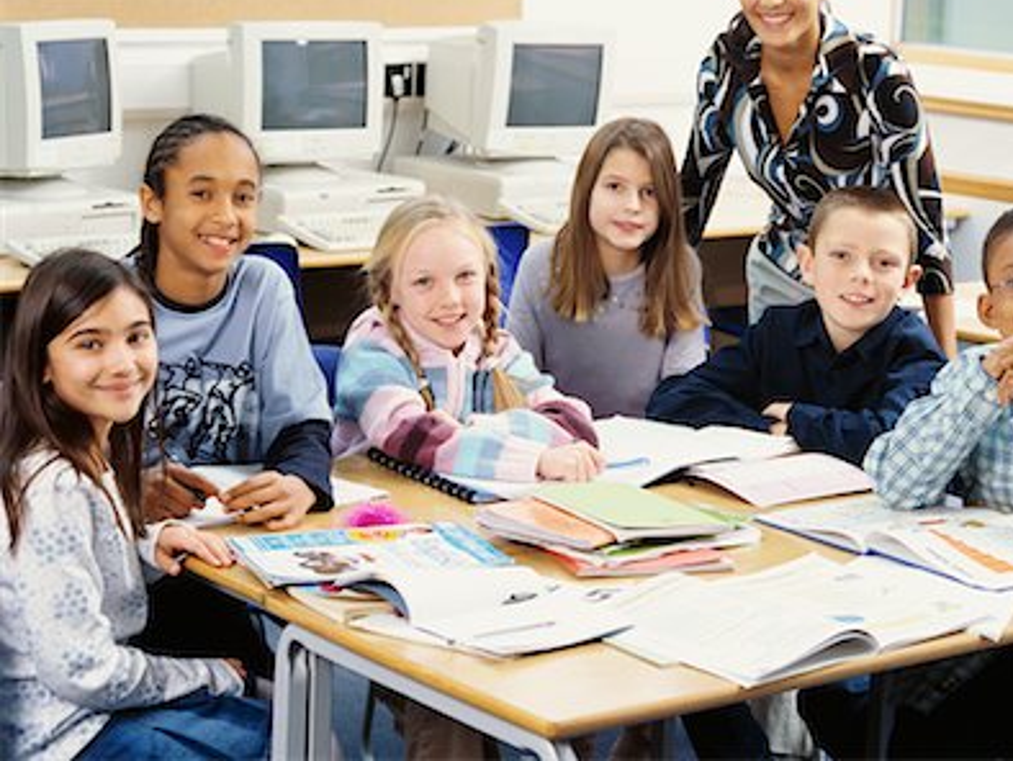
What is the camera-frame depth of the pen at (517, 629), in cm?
238.7
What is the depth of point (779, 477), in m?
3.076
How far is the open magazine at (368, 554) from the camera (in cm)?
263.3
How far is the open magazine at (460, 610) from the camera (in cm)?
243.9
